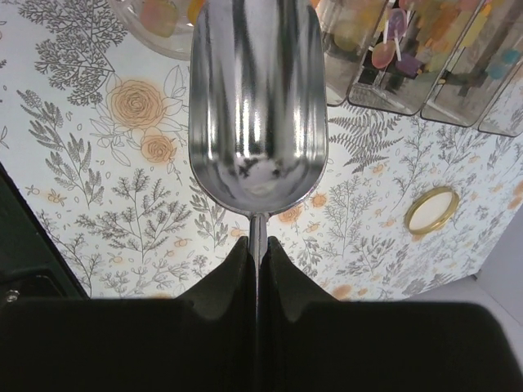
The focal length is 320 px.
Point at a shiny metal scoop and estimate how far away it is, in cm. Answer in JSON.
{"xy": [258, 108], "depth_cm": 12.2}
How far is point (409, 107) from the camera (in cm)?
34.1
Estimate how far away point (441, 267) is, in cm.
62.3
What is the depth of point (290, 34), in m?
0.116
